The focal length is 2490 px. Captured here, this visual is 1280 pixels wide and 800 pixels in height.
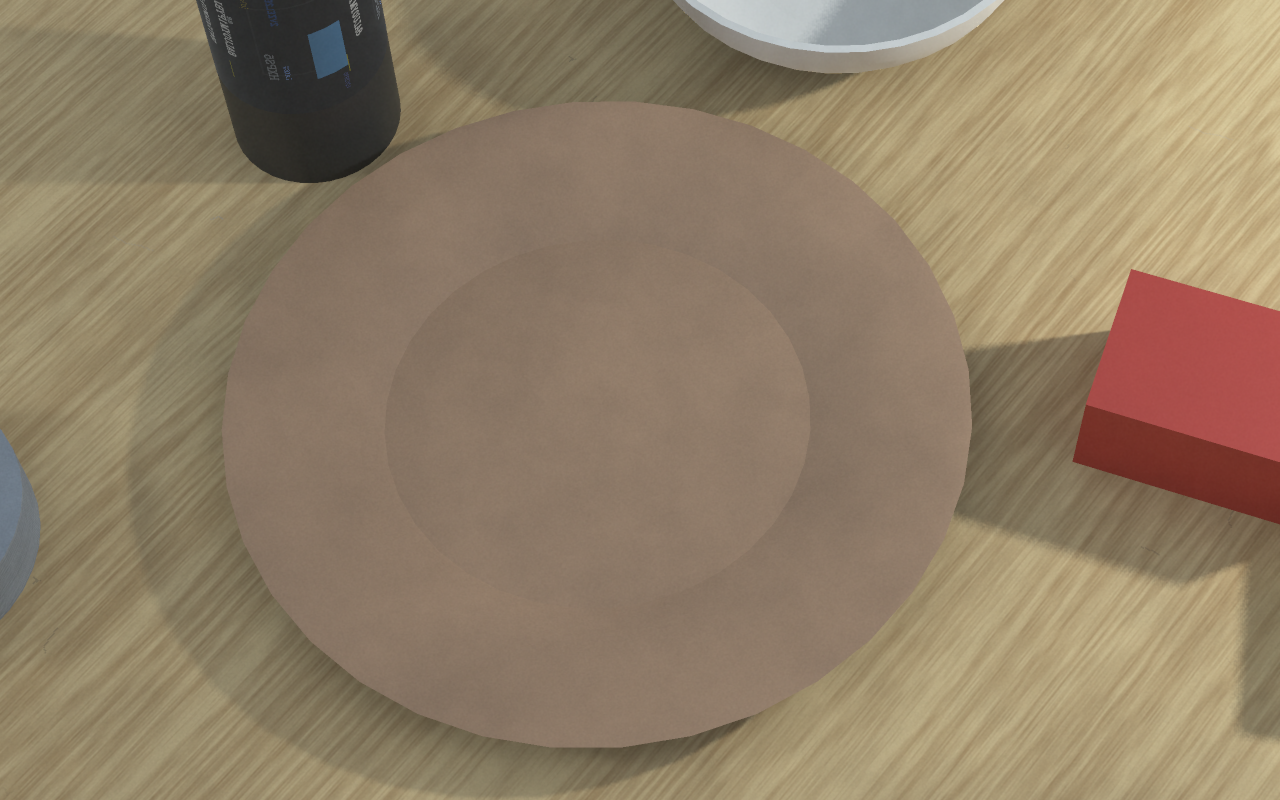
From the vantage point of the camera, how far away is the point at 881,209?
84.4 cm

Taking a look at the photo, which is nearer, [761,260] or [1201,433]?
[1201,433]

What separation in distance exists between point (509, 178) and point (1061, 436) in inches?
8.20

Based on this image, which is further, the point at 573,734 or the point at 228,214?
the point at 228,214

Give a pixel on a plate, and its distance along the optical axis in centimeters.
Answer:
(597, 424), 81.7 centimeters

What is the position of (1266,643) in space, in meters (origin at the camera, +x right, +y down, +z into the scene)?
(0.194, 0.076, 0.773)

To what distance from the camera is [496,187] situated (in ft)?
2.816

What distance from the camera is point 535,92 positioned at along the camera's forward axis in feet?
2.928

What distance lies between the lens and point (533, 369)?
828 mm

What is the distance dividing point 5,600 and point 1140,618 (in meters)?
0.358

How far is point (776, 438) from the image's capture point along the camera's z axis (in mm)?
812

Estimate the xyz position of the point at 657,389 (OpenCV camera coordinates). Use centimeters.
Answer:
(0.6, -0.3, 82.3)

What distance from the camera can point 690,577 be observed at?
0.787 metres

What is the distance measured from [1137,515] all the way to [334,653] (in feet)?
0.848

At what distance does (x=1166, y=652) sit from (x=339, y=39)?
33.1 cm

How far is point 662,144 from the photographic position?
2.832 ft

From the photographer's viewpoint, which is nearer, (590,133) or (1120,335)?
(1120,335)

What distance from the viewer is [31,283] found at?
0.858 meters
